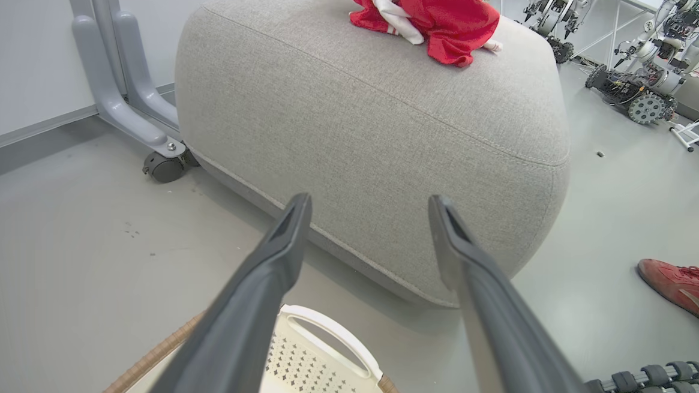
depth reading for point column 337, row 35 - 14 in
the seat seen at column 366, row 113 z distance from camera - 12 in
depth of point column 411, row 213 - 13 in
straight-line distance the caster seen at column 162, row 165 to the seat seen at column 366, row 113 - 17 in
estimated depth of the caster seen at column 162, row 165 - 21 in
front-most of point column 149, row 0, point column 589, row 12 - Point column 149, row 0
est. distance point column 542, row 70 to point column 337, row 35 - 14 in
